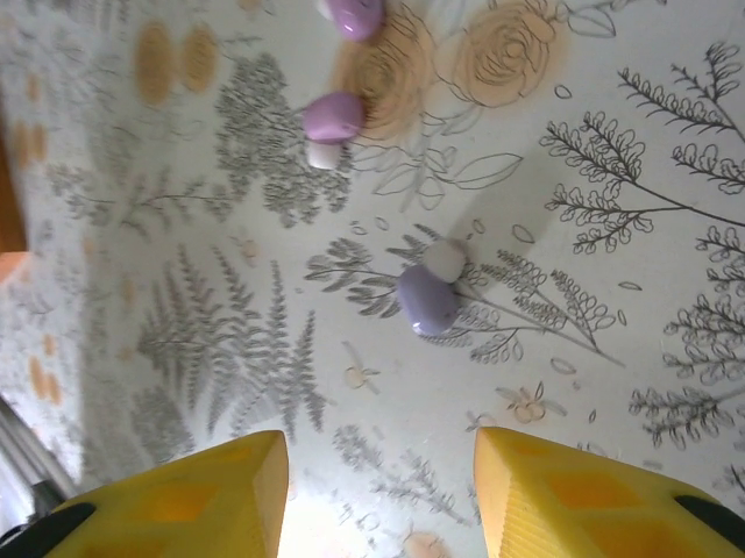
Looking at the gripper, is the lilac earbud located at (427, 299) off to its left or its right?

right

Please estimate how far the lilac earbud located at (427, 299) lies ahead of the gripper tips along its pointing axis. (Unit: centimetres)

4.5 centimetres

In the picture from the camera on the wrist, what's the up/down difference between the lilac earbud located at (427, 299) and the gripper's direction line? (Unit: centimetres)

1.2 centimetres up

